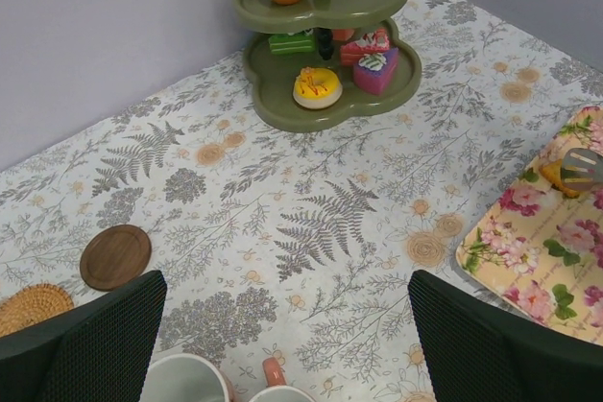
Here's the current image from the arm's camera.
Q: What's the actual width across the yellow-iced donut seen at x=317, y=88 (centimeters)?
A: It's about 6.7 cm across.
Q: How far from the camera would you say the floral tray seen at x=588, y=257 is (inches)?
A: 16.5 in or so.
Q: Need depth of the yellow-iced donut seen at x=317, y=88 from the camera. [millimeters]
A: 570 mm.
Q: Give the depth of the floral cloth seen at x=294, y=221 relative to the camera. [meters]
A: I'd say 0.498 m.
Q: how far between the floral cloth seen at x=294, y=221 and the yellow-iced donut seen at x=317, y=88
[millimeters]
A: roughly 200 mm
